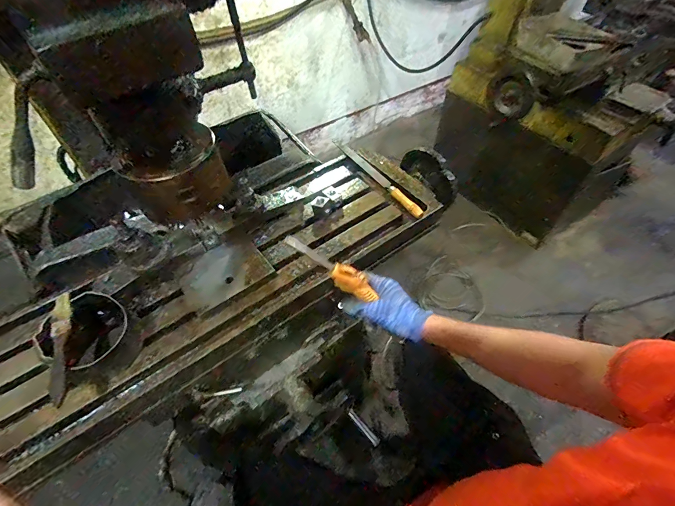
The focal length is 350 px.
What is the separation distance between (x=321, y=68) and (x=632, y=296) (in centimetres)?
195.3

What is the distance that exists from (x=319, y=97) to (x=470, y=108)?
79.8 centimetres

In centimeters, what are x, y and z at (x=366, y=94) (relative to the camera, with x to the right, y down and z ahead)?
(17.6, -95.2, 210.8)

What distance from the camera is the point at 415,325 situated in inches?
20.04

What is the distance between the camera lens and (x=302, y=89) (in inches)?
72.03

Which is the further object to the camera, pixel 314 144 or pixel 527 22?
pixel 314 144

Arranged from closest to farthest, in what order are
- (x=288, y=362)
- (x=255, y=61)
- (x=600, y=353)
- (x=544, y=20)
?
(x=600, y=353) → (x=288, y=362) → (x=544, y=20) → (x=255, y=61)

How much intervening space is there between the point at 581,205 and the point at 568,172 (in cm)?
25.3

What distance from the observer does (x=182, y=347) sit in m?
0.499

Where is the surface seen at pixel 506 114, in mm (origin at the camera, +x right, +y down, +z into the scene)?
(546, -450, 1139)

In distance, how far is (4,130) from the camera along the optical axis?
1.228m

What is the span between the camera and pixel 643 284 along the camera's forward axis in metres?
1.718

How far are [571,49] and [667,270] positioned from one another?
1257 mm

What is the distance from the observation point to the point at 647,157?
1515 mm

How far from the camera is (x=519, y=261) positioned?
1.866m

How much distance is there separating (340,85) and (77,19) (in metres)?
1.883

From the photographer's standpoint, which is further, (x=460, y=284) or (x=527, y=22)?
(x=460, y=284)

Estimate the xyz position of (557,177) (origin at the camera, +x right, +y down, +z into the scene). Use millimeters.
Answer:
(1100, -376, 1761)

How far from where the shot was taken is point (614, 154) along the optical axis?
149.7cm

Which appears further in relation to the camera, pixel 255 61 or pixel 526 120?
pixel 255 61

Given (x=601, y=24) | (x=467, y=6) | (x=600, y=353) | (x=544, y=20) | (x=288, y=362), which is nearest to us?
(x=600, y=353)

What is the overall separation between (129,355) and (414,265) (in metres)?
1.326

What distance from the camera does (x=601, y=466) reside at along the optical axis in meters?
0.234
